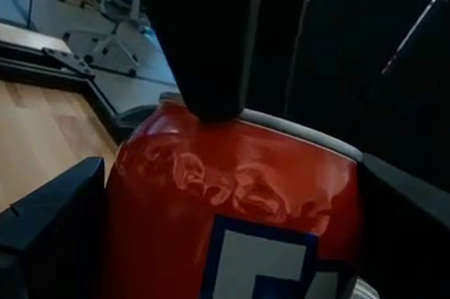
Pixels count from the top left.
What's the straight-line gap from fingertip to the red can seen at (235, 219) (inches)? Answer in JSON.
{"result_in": 1.3}
